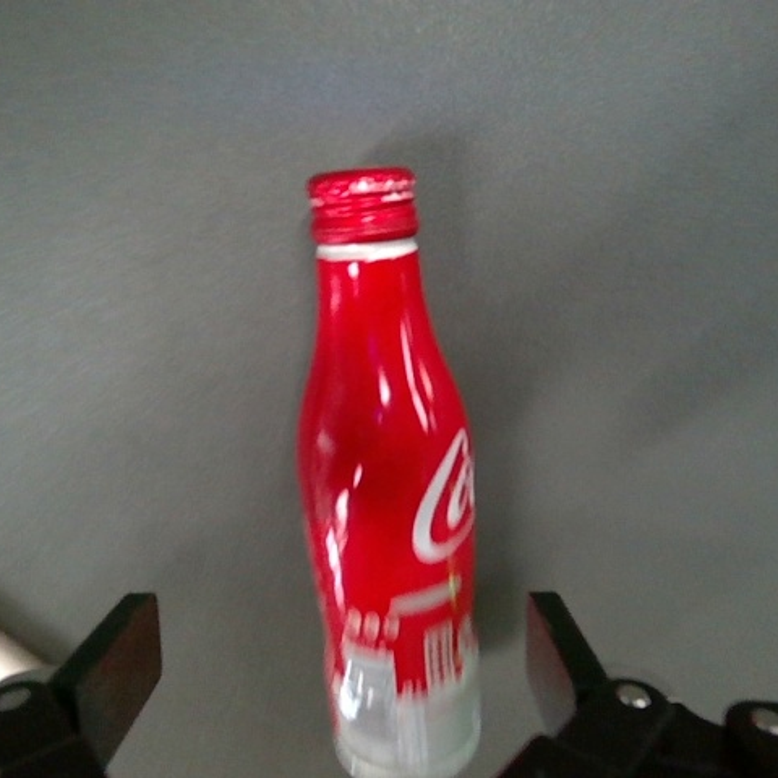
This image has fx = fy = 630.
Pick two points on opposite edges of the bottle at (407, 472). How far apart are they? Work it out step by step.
Physical size ≈ 4.5 cm
Opposite edges: (300, 477), (472, 470)
Size in pixels = √((472 - 300)² + (477 - 470)²) = 172 px
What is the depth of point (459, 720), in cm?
17.5
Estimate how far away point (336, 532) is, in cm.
15.8
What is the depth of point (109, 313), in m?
0.19
